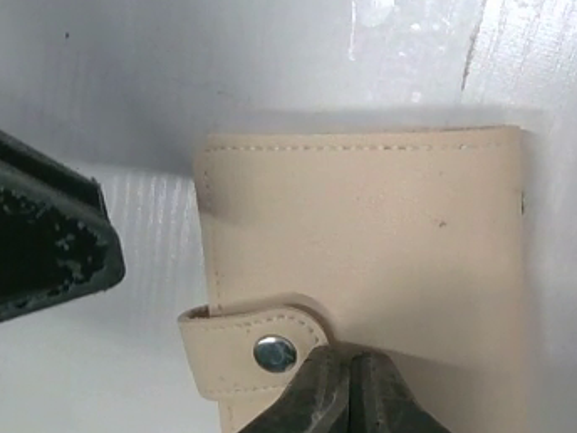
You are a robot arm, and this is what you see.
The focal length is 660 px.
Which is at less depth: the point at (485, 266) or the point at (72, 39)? Looks like the point at (485, 266).
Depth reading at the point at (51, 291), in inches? It's roughly 5.1 inches from the lens.
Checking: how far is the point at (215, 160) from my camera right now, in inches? I'd say 6.2 inches.
